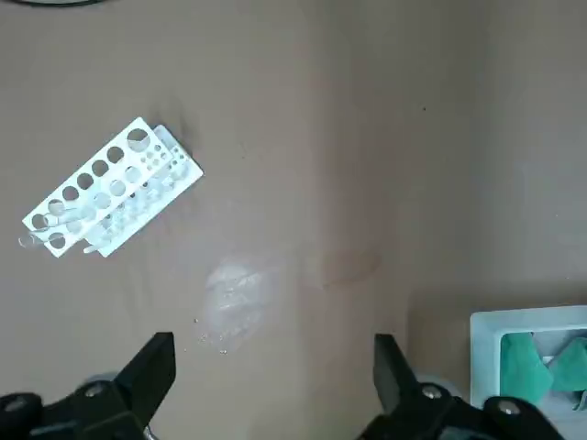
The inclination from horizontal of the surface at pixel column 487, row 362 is 90 degrees.
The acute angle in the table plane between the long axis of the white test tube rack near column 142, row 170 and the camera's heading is 55 degrees.
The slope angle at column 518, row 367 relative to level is 16 degrees.
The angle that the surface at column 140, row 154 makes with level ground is 5 degrees.
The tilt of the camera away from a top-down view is 9 degrees.
